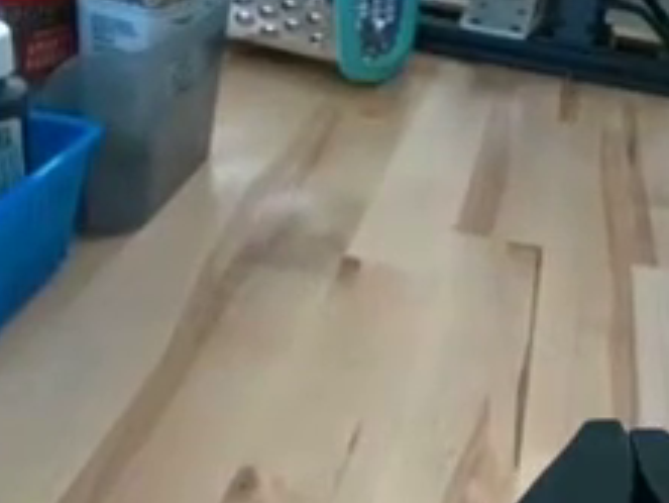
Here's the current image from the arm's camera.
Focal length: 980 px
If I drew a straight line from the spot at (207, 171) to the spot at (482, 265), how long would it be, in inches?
Somewhere around 4.3 inches.
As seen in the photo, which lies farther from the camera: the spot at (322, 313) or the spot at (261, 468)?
The spot at (322, 313) is further.
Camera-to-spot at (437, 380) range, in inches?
Roughly 11.4 inches.
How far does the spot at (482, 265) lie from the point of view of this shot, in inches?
I'd estimate 13.4 inches.
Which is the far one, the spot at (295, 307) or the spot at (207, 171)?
The spot at (207, 171) sits farther back.
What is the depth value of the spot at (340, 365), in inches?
About 11.6 inches.
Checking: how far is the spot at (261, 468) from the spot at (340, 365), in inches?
Estimated: 1.8 inches.
